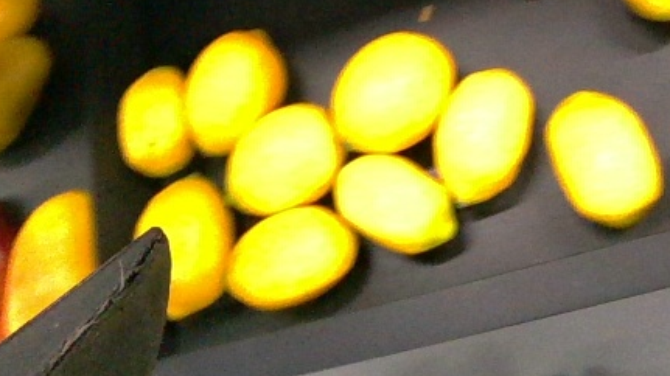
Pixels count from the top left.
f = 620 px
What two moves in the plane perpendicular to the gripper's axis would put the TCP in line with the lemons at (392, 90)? Aligning the claw with the lemons at (392, 90) in the gripper frame takes 0.2 centimetres to the right and 9.9 centimetres down.
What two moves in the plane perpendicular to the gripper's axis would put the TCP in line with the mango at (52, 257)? I'd say 21.0 centimetres to the left and 20.0 centimetres down.
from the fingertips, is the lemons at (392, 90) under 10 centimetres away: No
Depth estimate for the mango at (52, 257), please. Maybe 38.6 centimetres.
